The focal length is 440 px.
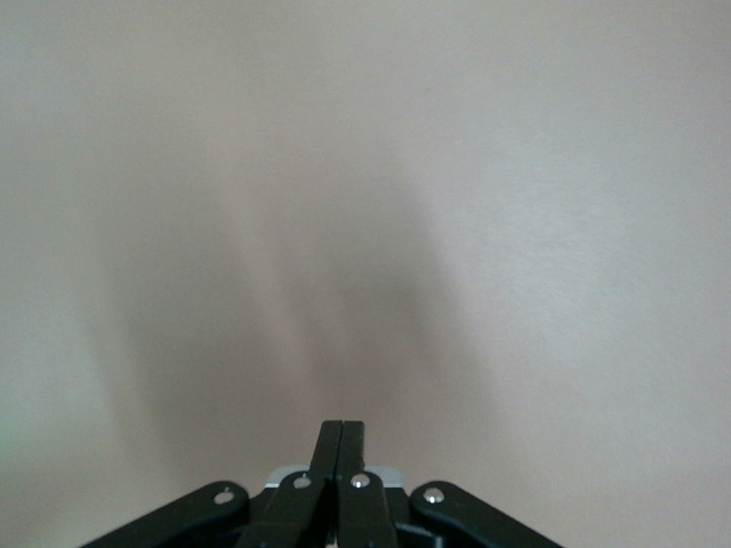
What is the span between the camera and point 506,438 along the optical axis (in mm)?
313

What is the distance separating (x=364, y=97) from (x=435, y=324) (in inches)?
6.88

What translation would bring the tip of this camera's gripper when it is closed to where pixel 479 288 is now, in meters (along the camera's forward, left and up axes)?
(0.150, -0.088, 0.056)

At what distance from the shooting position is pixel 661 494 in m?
0.29

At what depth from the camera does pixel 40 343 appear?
0.39 m

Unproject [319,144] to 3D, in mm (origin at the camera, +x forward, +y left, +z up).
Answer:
(334, 38, 102)

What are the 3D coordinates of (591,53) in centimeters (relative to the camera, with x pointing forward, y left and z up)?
(29.4, -14.9, 15.1)

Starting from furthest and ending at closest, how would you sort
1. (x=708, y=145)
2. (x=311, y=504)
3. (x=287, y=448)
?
1. (x=287, y=448)
2. (x=708, y=145)
3. (x=311, y=504)

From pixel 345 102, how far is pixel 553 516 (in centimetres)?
33.4

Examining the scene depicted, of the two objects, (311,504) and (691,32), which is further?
(691,32)

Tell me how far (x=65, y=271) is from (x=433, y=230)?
319mm

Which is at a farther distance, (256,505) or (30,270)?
(30,270)

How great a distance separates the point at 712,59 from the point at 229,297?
37.1cm

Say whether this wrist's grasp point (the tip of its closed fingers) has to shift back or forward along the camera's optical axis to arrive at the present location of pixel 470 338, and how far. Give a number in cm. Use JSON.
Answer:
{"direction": "forward", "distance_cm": 15.2}

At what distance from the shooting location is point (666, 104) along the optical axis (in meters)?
0.29

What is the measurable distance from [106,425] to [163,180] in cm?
21.6

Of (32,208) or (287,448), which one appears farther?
(32,208)

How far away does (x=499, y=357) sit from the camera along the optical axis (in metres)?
0.31

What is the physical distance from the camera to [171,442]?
367 mm

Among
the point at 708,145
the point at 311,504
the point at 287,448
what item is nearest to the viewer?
the point at 311,504

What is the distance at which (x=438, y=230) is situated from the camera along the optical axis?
1.044 feet

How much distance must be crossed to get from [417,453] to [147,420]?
0.745 feet

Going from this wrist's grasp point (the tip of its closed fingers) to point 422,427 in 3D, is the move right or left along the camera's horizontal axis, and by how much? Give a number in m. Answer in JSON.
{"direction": "right", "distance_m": 0.049}

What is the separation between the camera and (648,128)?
288 millimetres

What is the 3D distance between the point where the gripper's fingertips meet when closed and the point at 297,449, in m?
0.20

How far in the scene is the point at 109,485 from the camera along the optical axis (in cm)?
38.1

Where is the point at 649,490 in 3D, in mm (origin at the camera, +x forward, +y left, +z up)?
(296, -189, -143)
